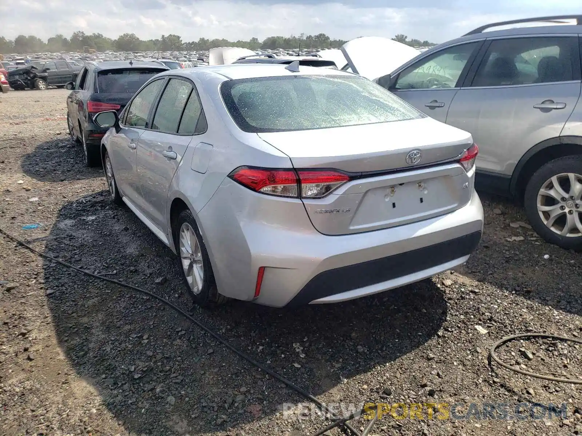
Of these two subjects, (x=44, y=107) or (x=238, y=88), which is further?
(x=44, y=107)

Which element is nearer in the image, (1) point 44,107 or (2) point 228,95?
(2) point 228,95

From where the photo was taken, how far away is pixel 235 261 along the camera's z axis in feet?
8.60

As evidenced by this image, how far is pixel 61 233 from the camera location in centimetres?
487

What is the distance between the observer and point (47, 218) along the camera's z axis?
5.33m

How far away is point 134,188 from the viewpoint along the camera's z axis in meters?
4.41

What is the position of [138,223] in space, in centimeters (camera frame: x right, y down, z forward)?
(-168, 6, 516)

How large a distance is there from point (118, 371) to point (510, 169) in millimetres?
3711

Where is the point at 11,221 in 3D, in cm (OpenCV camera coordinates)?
(-312, 4, 524)

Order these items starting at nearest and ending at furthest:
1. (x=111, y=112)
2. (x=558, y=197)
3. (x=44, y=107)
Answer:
(x=558, y=197) → (x=111, y=112) → (x=44, y=107)

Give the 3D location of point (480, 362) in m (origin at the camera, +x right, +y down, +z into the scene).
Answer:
(1.09, 0.83, 2.71)

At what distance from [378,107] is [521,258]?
188 centimetres

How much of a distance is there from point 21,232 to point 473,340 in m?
4.47

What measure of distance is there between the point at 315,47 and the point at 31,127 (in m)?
23.2

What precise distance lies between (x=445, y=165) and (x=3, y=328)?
3083 mm

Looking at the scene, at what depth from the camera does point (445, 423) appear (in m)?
2.28

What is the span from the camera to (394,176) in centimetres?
256

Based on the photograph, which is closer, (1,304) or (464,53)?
(1,304)

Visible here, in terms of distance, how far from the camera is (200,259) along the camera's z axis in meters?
3.18

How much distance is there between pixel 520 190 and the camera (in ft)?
14.6

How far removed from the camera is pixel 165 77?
4047 mm

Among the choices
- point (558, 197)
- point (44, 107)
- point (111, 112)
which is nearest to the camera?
point (558, 197)

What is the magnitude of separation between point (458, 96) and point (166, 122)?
297cm
